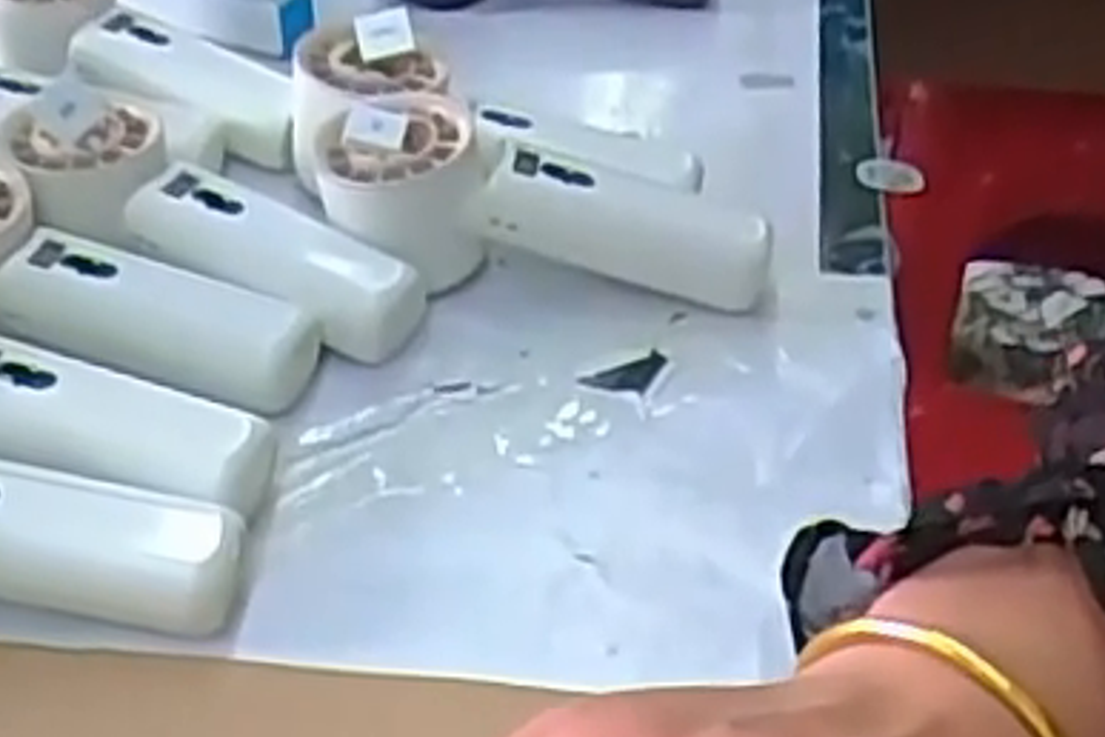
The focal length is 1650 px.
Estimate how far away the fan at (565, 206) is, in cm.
58.6
